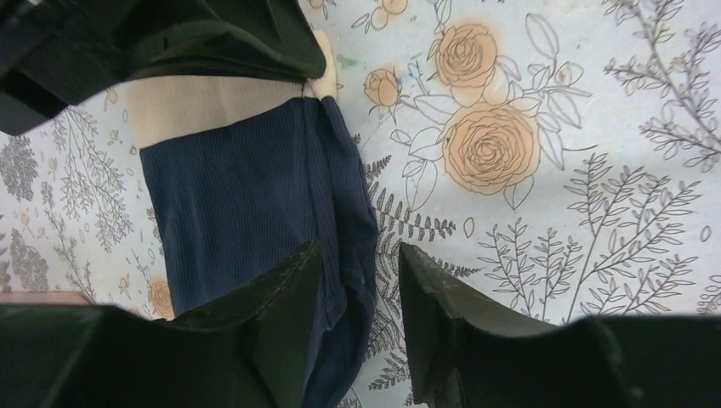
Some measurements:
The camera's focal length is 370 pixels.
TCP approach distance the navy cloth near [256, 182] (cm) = 6.0
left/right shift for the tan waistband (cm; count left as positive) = +10.2
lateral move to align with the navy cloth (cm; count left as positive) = +5.7
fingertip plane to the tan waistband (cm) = 9.8
